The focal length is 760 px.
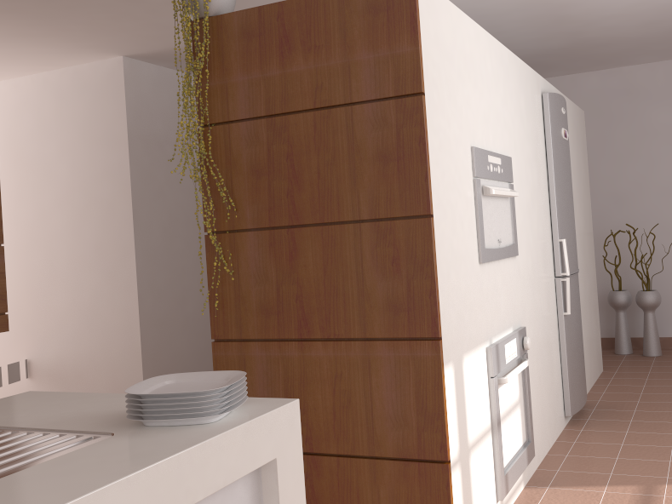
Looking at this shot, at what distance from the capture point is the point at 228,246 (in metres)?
2.80

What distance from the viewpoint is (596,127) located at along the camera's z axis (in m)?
6.65

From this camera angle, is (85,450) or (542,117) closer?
(85,450)

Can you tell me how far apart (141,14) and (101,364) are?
2.46m

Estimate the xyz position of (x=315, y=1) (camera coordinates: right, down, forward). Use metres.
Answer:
(-0.07, -0.87, 2.59)

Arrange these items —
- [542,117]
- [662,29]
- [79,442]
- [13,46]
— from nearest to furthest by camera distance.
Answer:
[79,442], [542,117], [13,46], [662,29]

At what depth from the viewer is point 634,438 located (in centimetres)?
392

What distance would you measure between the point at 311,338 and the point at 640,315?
4796 millimetres

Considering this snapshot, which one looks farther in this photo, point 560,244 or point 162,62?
point 162,62

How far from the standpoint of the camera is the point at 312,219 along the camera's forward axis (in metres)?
2.64

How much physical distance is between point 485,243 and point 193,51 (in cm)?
134

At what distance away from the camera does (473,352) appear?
2.77 metres

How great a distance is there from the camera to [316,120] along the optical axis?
8.57 ft

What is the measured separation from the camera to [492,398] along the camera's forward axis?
9.55 ft

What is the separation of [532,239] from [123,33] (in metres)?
2.78

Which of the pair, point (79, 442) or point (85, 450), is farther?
point (79, 442)

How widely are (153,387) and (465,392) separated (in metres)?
1.34

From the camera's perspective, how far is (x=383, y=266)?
2523 millimetres

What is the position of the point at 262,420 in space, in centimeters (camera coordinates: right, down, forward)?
(-15, 34, 156)

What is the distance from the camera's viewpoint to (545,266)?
4028 mm

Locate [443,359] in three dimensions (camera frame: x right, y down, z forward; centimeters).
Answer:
(35, 35, 246)

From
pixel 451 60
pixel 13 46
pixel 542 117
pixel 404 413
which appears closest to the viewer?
pixel 404 413

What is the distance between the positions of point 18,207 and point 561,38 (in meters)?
4.19
